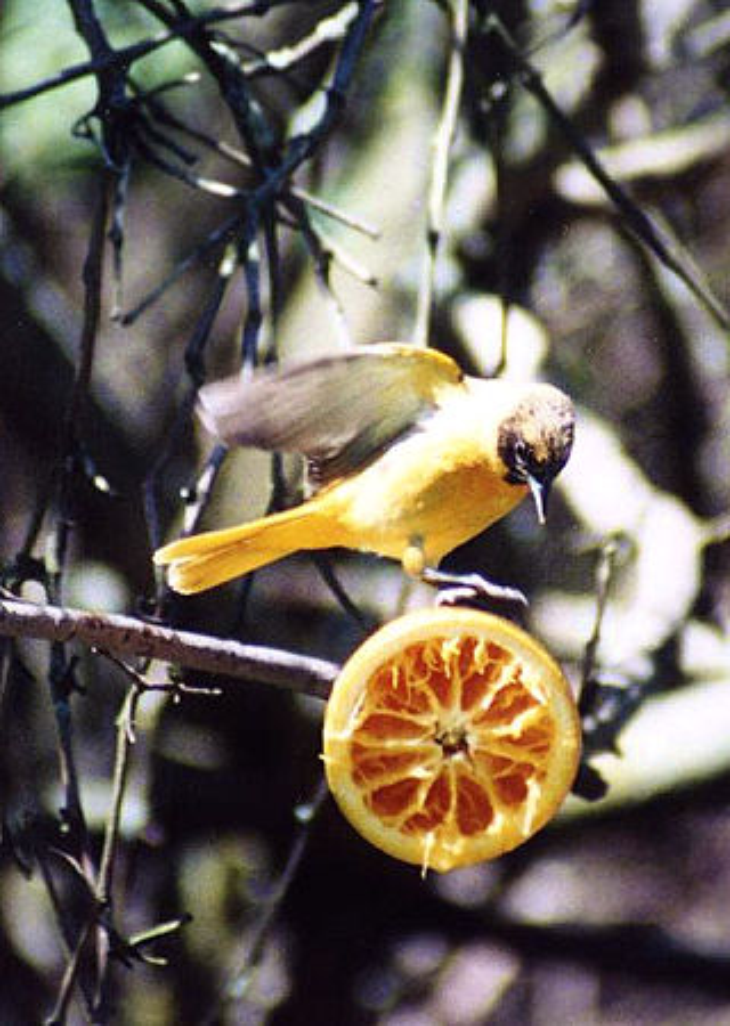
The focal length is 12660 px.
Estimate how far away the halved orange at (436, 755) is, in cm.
368.5
